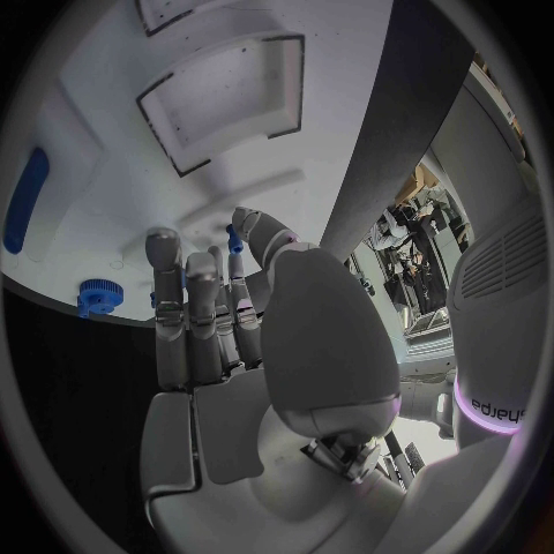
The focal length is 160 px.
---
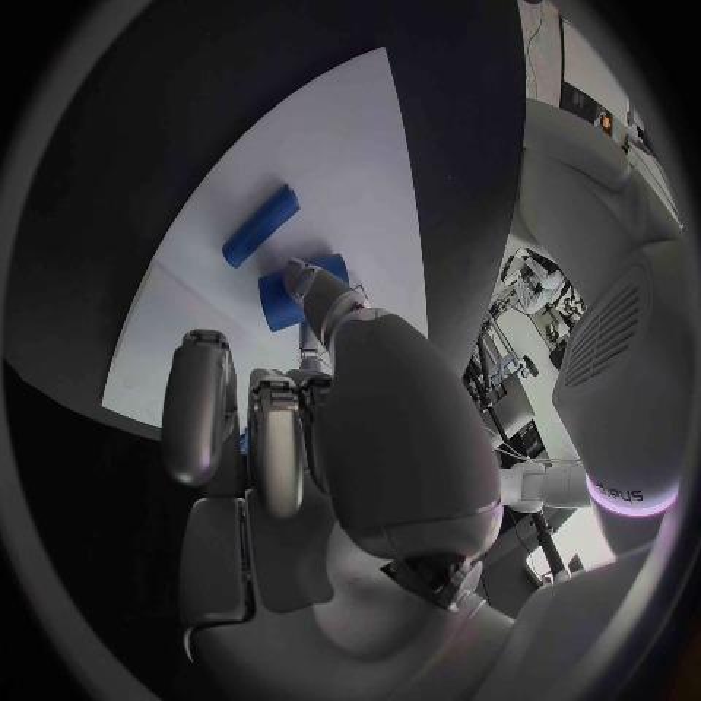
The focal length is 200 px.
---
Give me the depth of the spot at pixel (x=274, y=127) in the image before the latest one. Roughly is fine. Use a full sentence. Measured from the camera, the spot at pixel (x=274, y=127) in the image before the latest one is 64 mm away.
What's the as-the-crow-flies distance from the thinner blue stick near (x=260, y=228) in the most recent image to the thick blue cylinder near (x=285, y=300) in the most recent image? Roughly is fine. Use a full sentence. From the thinner blue stick near (x=260, y=228) in the most recent image to the thick blue cylinder near (x=285, y=300) in the most recent image it is 40 mm.
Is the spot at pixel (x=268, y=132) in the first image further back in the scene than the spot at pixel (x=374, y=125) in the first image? No.
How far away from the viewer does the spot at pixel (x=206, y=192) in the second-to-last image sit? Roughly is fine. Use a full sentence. The depth of the spot at pixel (x=206, y=192) in the second-to-last image is 100 mm.
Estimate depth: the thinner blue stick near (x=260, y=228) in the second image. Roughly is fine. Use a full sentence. The distance from the camera to the thinner blue stick near (x=260, y=228) in the second image is 96 mm.
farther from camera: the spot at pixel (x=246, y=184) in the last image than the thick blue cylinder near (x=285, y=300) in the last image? No.
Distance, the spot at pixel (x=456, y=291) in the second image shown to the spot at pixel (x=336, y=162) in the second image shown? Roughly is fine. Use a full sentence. A string stretched from the spot at pixel (x=456, y=291) in the second image shown to the spot at pixel (x=336, y=162) in the second image shown would measure 215 mm.
